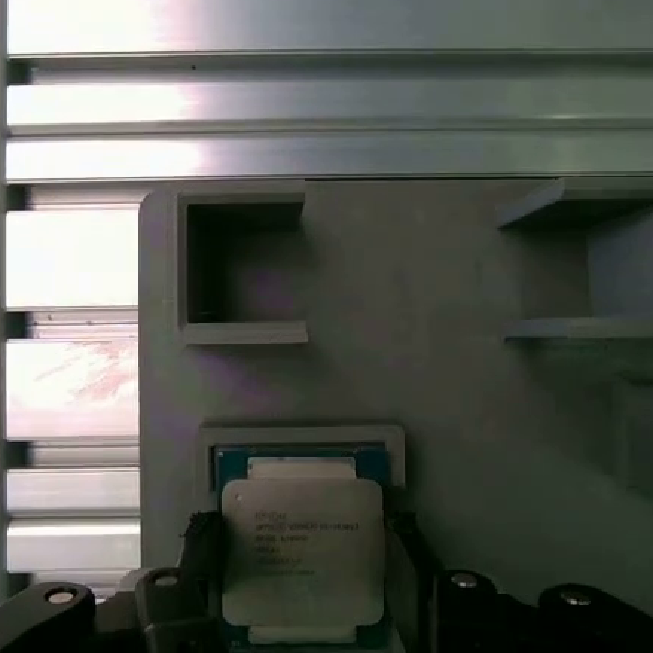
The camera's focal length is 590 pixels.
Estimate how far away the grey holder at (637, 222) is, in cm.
14.4
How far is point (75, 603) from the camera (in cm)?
10.3
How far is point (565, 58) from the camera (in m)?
0.19
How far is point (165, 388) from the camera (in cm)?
17.5
